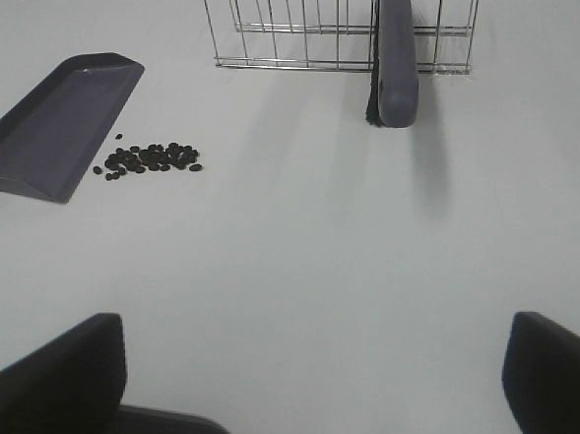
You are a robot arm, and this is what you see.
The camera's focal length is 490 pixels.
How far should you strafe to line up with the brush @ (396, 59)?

Right by 6.3 centimetres.

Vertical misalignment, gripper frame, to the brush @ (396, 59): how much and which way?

Up by 5.3 centimetres.

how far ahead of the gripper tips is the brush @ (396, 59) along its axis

About 26.7 centimetres.

